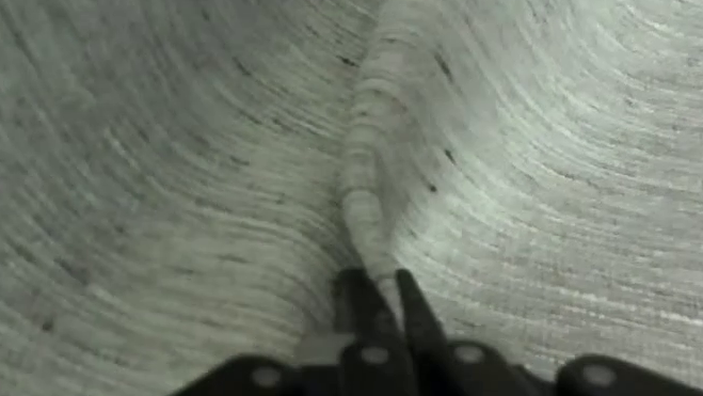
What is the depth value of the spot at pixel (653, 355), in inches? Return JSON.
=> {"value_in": 8.5}
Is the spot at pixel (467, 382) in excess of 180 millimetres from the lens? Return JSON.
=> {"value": false}
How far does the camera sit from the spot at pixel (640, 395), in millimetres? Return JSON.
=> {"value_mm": 121}
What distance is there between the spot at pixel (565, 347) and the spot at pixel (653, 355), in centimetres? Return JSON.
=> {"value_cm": 2.2}
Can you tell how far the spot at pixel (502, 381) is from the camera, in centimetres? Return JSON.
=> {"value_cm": 12.4}
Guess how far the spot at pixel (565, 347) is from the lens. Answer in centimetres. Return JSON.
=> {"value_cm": 21.3}
